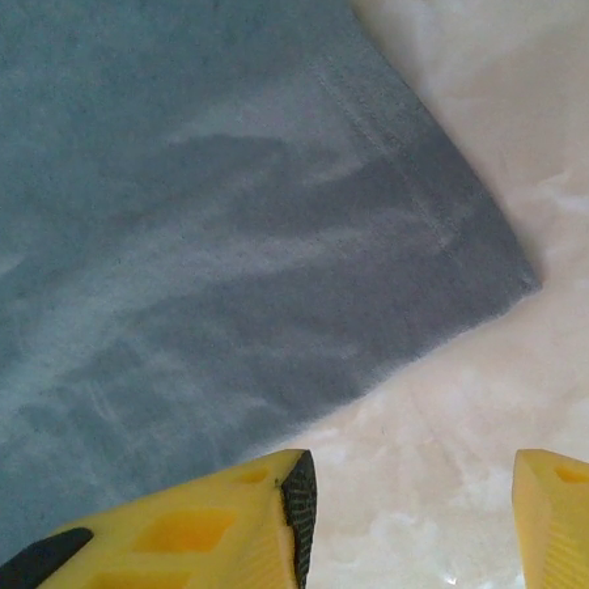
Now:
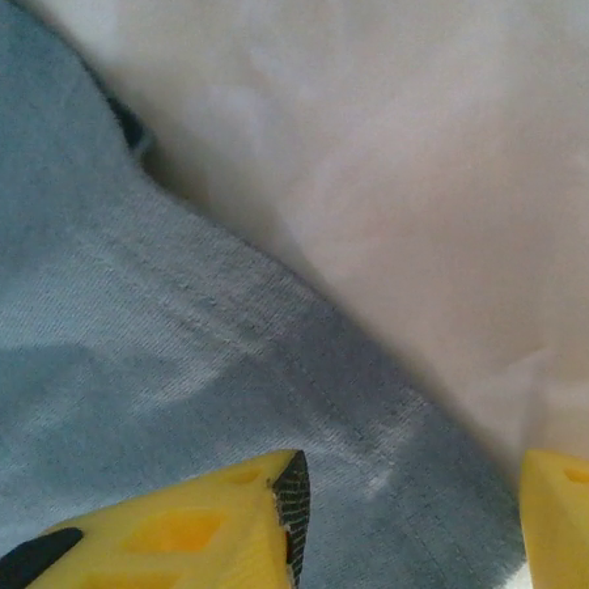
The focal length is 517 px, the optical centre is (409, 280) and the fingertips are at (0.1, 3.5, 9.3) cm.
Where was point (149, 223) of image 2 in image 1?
[355, 57]
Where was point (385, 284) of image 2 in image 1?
[477, 123]
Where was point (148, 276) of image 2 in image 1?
[343, 90]
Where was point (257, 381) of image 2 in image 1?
[386, 170]
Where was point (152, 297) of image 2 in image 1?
[341, 104]
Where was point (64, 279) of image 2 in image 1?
[293, 87]
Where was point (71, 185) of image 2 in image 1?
[317, 29]
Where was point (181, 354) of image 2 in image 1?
[344, 146]
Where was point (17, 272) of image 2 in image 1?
[264, 81]
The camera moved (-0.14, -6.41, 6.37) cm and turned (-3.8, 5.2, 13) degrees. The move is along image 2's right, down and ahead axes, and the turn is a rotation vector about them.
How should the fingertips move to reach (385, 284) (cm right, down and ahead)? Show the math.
In image 1: (477, 123)
Lens distortion: small
Without the rotation = (477, 123) rotated by (3.8, -5.2, -13) degrees = (390, 80)
Shift in y = 80 - 284 = -204 px
Pixels from centre = 80 - 280 = -200 px
Depth = (focal length × move down - pixels from centre × move ahead) / shift = (517 × (-6.41) - (-200) × 6.37) / (-204) = (-3313.97 - (-1274)) / (-204) = -2039.97 / (-204) = 10.0 cm
Right of the camera = (x - centre x) × depth / focal length = (385 - 409) × 10.0 / 517 = -0.5 cm
Down from the camera = (y - centre y) × depth / focal length = (284 - 280) × 10.0 / 517 = 0.1 cm
Offset = (right, down, depth) - fingertips = (-0.5, 0.1, 10.0) - (0.1, 3.5, 9.3) = (-0.6, -3.4, 0.7) cm
Is that point where the fingertips would close? no
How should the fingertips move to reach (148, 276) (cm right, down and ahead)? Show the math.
In image 1: (343, 90)
Lens distortion: small
Without the rotation = (343, 90) rotated by (3.8, -5.2, -13) degrees = (245, 72)
Shift in y = 72 - 276 = -204 px
Pixels from centre = 72 - 280 = -208 px
Depth = (focal length × move down - pixels from centre × move ahead) / shift = (517 × (-6.41) - (-208) × 6.37) / (-204) = (-3313.97 - (-1324.96)) / (-204) = -1989.01 / (-204) = 9.8 cm
Right of the camera = (x - centre x) × depth / focal length = (148 - 409) × 9.8 / 517 = -4.9 cm
Down from the camera = (y - centre y) × depth / focal length = (276 - 280) × 9.8 / 517 = -0.1 cm
Offset = (right, down, depth) - fingertips = (-4.9, -0.1, 9.8) - (0.1, 3.5, 9.3) = (-5.0, -3.6, 0.5) cm
Is that point where the fingertips would close? no
